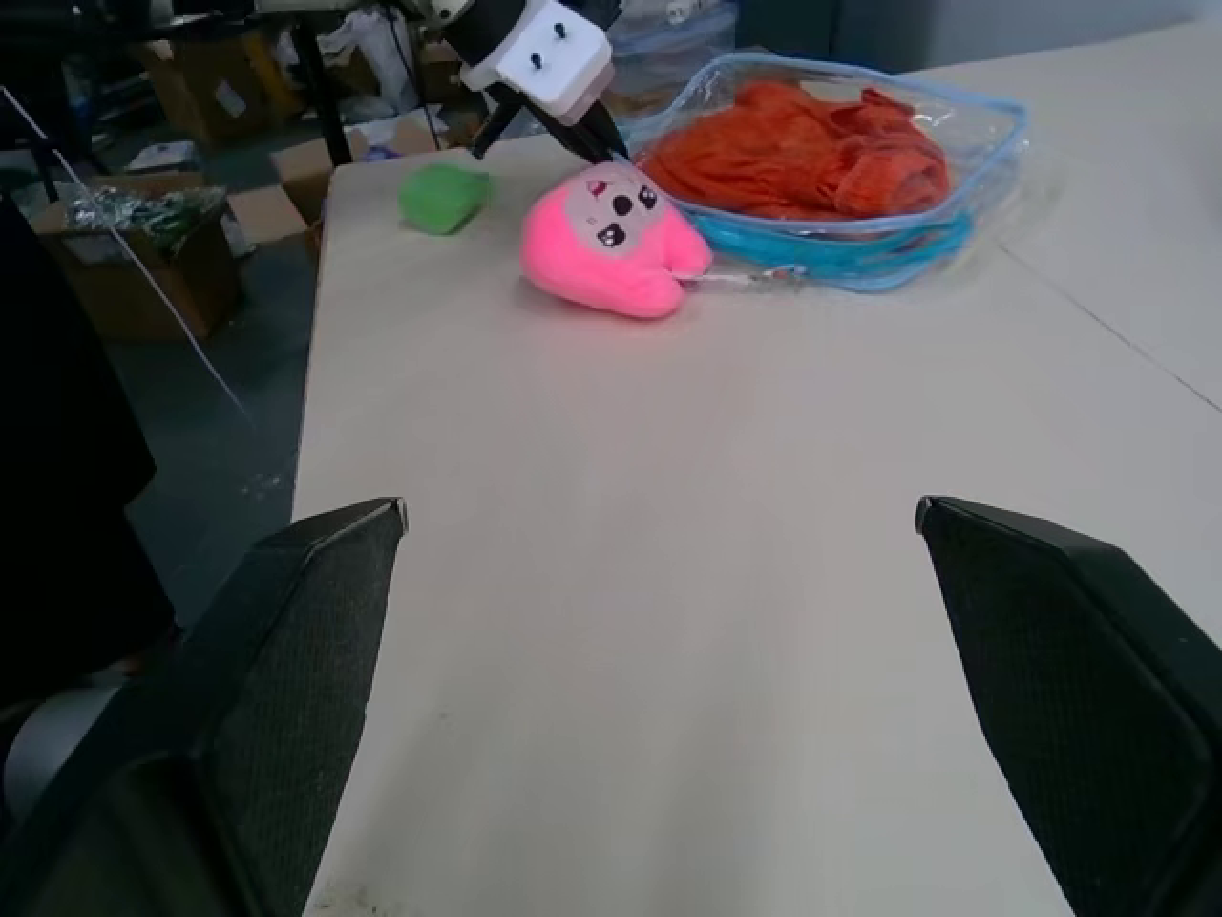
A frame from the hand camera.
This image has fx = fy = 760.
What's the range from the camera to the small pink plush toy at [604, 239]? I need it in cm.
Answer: It's about 37.8 centimeters away.
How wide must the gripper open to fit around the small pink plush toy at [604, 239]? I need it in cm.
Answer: My estimate is 8.8 centimeters.
